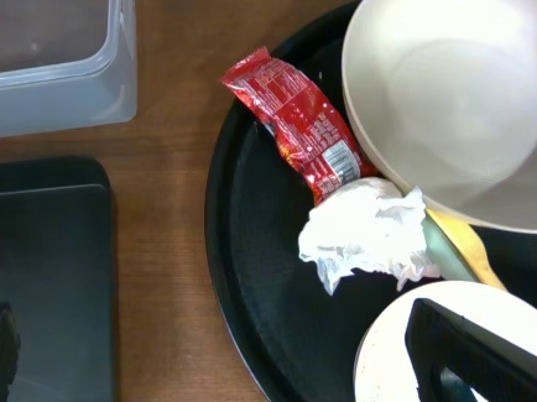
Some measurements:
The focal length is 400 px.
> What is the separation between the fingertips and the red sachet wrapper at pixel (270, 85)? Roughly is fine.
0.21 m
> How far to go forward till I'm level with the white tissue? Roughly is fine.
0.14 m
> Left or right of the claw is the white tissue?
right
